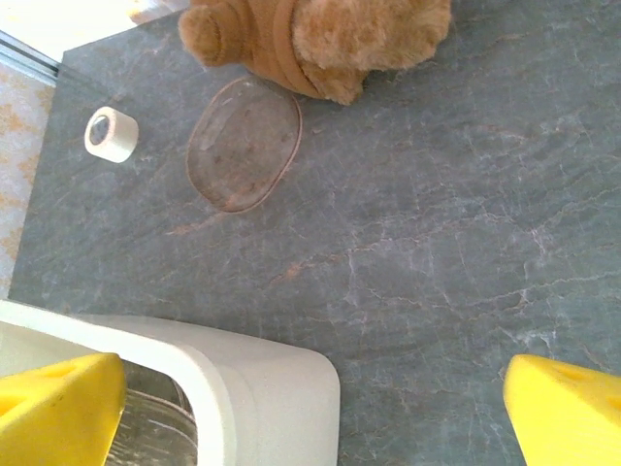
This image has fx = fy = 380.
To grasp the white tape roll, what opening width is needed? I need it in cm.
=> approximately 7.3 centimetres
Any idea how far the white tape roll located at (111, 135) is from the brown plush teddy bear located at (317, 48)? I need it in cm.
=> approximately 33.6 centimetres
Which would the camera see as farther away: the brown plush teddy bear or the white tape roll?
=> the white tape roll
